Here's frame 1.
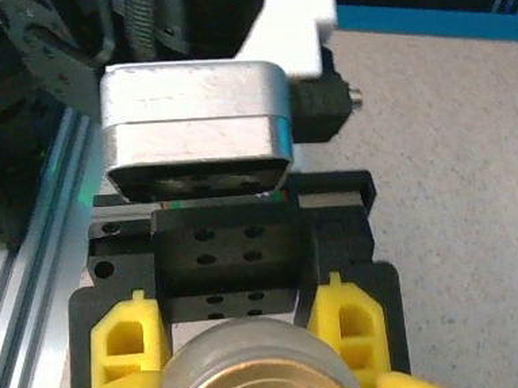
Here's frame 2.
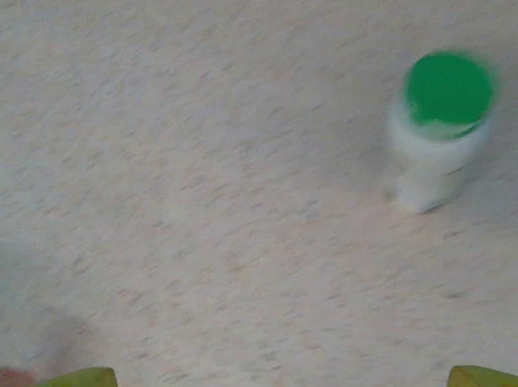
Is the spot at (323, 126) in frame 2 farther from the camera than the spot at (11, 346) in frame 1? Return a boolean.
false
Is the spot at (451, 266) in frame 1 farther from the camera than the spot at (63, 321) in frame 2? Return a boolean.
true
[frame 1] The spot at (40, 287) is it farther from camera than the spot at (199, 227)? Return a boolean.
true
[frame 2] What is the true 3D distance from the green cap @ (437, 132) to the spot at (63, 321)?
26.7 cm
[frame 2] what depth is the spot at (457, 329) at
26.3 cm
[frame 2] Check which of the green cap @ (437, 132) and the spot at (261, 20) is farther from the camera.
the spot at (261, 20)
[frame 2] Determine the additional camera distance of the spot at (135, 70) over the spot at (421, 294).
10.6 cm
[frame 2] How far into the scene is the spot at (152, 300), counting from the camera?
30.4 cm
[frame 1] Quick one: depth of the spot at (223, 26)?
19.3 cm
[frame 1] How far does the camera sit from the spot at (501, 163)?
53.8 cm
